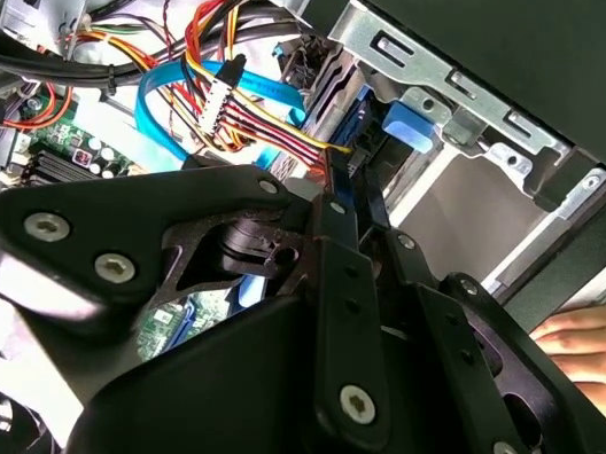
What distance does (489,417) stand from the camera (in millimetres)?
74

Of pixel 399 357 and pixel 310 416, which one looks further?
pixel 399 357

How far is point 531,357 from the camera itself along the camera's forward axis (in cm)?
10.3

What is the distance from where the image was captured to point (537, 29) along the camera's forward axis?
0.377 ft

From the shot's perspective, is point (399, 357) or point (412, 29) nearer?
point (399, 357)

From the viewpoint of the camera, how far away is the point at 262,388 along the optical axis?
7.0 centimetres

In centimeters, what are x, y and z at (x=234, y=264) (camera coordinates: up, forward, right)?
(-0.9, 11.3, -1.7)

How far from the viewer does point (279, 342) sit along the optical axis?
0.079 meters

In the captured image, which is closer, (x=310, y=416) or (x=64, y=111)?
(x=310, y=416)

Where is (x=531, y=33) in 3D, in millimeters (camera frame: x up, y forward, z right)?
(51, 115, 60)

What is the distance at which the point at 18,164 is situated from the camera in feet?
0.941

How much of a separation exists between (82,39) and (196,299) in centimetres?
20.8

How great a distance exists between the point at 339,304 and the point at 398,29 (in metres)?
0.079

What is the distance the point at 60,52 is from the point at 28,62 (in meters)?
0.029

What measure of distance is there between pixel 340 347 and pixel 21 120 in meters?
0.286

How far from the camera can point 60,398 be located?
67 millimetres

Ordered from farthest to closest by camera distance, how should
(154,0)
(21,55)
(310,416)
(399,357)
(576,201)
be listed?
(154,0) > (21,55) > (576,201) > (399,357) > (310,416)

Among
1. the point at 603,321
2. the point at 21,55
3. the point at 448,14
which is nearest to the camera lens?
the point at 448,14

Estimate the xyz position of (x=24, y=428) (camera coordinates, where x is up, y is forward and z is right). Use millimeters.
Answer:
(-151, 347, -208)

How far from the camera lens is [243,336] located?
77mm

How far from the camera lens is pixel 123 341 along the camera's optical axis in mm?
73

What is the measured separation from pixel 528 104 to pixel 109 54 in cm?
25.4
